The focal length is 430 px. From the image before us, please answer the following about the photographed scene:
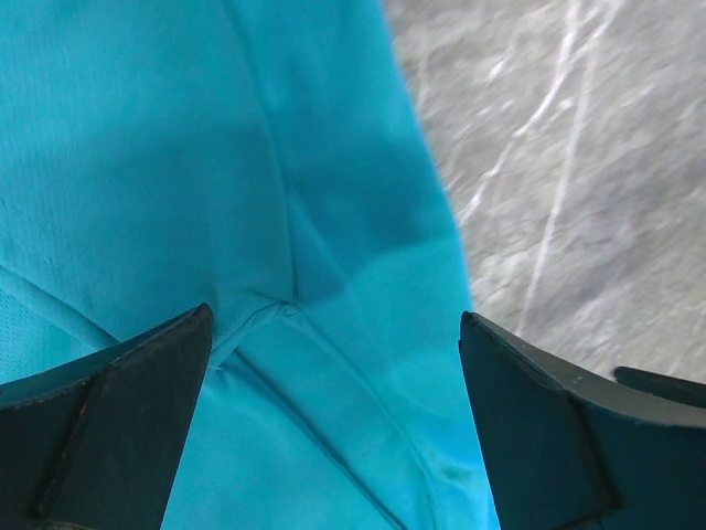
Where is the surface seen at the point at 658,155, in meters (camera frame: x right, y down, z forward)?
(0.186, -0.068, 0.258)

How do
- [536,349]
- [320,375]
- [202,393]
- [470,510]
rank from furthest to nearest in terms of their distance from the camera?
[470,510]
[320,375]
[202,393]
[536,349]

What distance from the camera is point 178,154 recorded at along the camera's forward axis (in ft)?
0.477

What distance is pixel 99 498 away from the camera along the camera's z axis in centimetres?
8.5

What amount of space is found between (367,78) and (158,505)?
0.500ft

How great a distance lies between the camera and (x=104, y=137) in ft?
0.439

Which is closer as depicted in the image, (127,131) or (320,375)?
(127,131)

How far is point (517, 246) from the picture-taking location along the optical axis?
0.236 metres

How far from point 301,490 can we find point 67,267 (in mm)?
160

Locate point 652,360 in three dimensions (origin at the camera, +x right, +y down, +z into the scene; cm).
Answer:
(25.6, 7.9, 36.3)

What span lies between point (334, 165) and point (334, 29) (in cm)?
4.7

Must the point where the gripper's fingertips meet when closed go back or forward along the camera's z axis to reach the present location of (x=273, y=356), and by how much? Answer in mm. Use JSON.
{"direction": "forward", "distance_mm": 43}

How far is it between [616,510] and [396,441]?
192 mm

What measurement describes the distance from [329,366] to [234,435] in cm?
5.3

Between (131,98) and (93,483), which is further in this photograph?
(131,98)

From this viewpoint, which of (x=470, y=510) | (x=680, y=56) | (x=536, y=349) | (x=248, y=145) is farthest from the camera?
(x=470, y=510)

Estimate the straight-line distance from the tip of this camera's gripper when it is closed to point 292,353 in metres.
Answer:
0.056

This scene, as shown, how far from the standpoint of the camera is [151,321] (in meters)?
0.158

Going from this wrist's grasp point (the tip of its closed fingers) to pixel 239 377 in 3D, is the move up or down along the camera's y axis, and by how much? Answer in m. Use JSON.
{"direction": "down", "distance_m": 0.030}

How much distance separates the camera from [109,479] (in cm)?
8.8

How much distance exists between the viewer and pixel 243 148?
15.5cm

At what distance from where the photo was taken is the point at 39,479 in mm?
69

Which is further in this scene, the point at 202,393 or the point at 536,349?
the point at 202,393

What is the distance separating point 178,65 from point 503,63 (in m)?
0.135

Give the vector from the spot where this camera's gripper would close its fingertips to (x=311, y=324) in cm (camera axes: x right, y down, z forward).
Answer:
(-1.2, 0.7, 4.3)

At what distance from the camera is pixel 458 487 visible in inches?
10.96

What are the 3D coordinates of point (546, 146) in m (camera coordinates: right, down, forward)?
(0.099, -0.061, 0.217)
